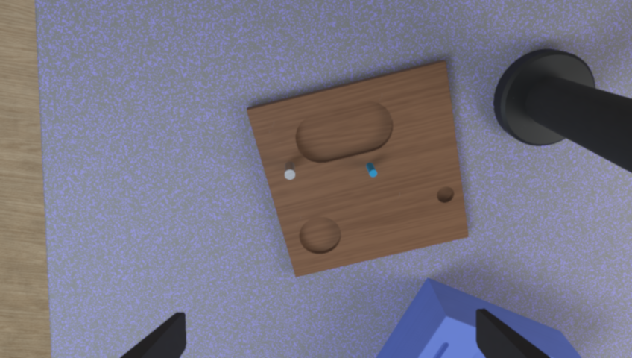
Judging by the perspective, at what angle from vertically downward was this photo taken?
22°.

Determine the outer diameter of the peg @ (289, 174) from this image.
0.4 inches.

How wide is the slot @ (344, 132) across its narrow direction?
2.0 inches.

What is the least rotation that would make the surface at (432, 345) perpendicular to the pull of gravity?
1°.

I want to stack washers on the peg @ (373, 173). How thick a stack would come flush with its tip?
0.8 inches.

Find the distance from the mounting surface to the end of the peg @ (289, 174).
0.9 inches.

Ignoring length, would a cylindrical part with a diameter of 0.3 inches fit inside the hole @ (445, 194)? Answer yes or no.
Yes.

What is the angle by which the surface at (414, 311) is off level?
90°.

